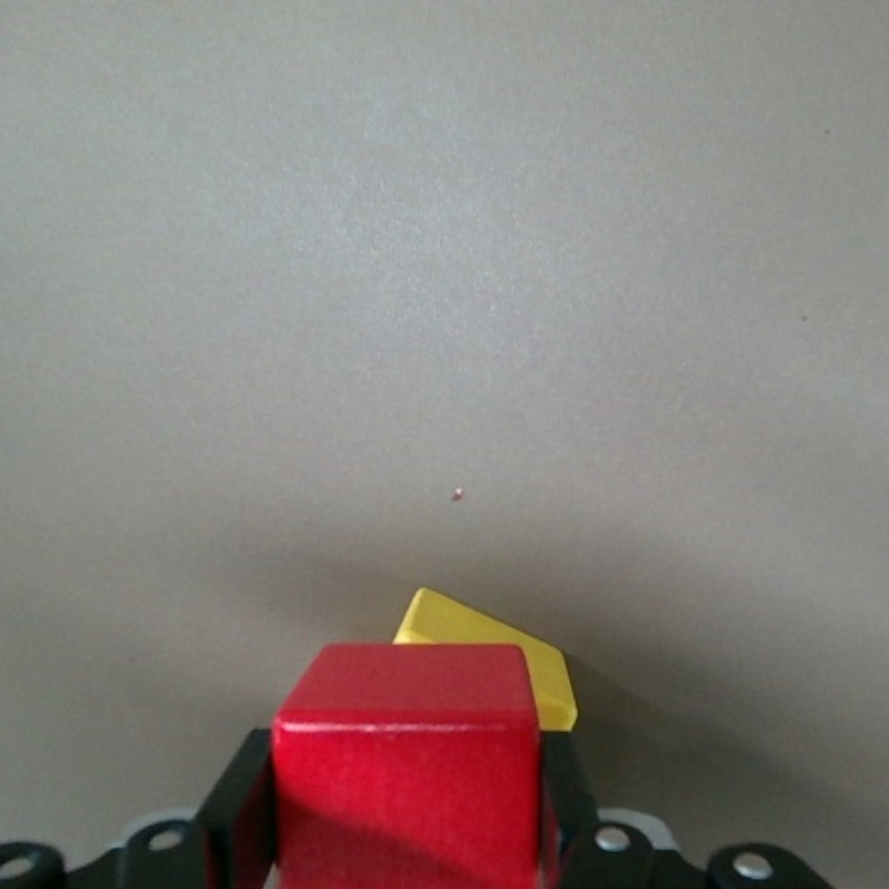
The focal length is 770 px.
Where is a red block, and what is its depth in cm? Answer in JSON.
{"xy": [409, 789], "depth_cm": 13.5}
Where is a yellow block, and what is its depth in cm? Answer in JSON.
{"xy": [547, 677], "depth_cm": 20.5}
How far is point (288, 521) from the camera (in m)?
0.238
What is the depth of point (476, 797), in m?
0.135
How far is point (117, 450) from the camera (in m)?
0.237
